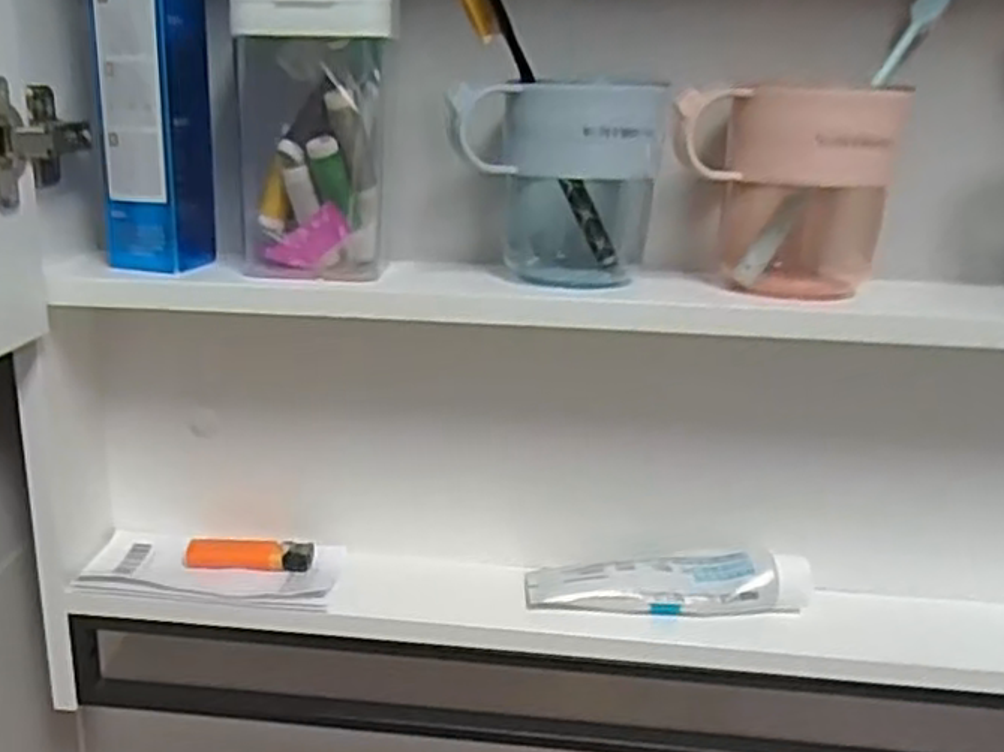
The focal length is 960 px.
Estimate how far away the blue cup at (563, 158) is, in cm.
51.7
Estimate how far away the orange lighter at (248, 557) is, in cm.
62.1
